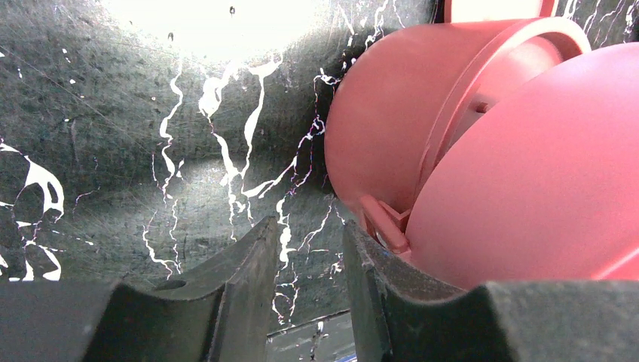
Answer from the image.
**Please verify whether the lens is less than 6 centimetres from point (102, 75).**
no

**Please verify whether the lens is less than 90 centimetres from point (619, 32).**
yes

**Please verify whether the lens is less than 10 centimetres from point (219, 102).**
no

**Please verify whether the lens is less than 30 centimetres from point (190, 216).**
yes

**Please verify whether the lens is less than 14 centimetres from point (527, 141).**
yes

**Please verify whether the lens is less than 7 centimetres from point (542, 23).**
no

